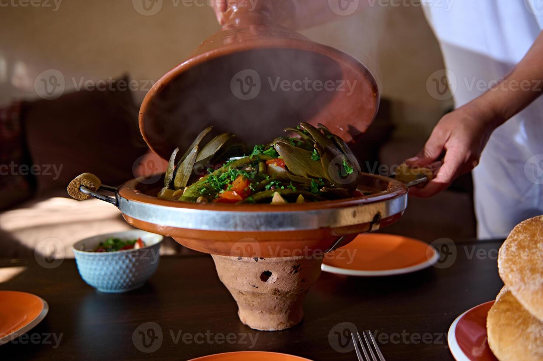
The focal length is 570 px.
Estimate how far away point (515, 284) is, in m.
0.49
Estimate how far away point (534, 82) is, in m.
0.82
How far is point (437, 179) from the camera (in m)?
0.75
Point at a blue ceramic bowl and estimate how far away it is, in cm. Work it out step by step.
Pixel: (118, 262)
Endpoints: (77, 267), (159, 255)
Span in the image = √((159 - 77)² + (267 - 255)²) = 83 px
True span ≈ 10.1 cm
Distance from the camera = focal length · true span / span in the image = 570 · 10.1 / 83 = 69.4 cm
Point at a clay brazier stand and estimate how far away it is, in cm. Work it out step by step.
Pixel: (268, 288)
Endpoints: (220, 279), (306, 293)
Span in the image = √((306 - 220)² + (293 - 279)²) = 87 px
True span ≈ 9.2 cm
Distance from the camera = focal length · true span / span in the image = 570 · 9.2 / 87 = 60.3 cm
